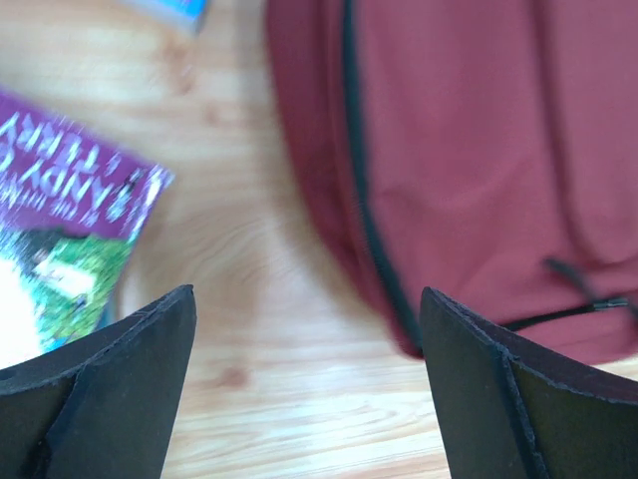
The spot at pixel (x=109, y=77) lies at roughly 21.3 cm from the camera.
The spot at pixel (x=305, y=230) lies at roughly 24.6 cm from the camera.
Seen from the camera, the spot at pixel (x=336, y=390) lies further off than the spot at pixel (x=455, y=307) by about 13.5 cm.
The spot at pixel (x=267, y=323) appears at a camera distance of 24.1 cm.
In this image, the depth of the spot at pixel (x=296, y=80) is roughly 22.5 cm.
